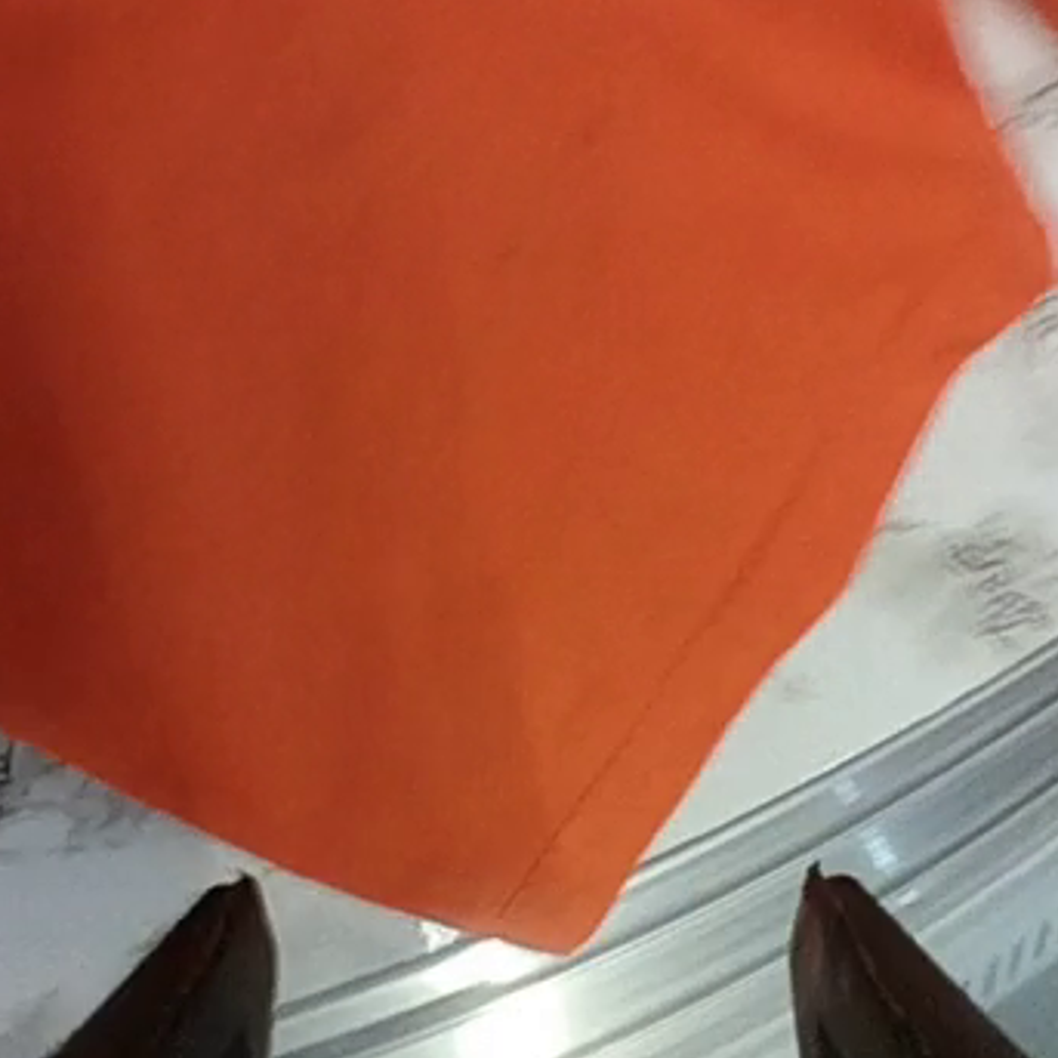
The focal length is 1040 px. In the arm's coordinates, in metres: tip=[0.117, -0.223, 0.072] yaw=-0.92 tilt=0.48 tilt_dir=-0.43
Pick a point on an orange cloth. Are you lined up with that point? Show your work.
Orange cloth: pixel (279, 183)
Where the gripper would land: (378, 713)
Gap right in the image ≈ -0.008 m
Gap up in the image ≈ 0.072 m
Image right, in the arm's axes = (cos(yaw), sin(yaw)) = (cos(-0.92), sin(-0.92)) = (0.606, -0.796)
Image up, in the arm's axes = (-sin(yaw), cos(yaw)) = (0.796, 0.606)
Move = gap right × image right + gap up × image up = -0.008 × (0.606, -0.796) + 0.072 × (0.796, 0.606) = (0.052, 0.050) m
New position = tip + move = (0.117, -0.223) + (0.052, 0.050) = (0.169, -0.173) m
Length of the move = √(0.052² + 0.050²) = 0.072 m
Lined up (within 0.02 m)? 0.072 ≥ 0.02, so no
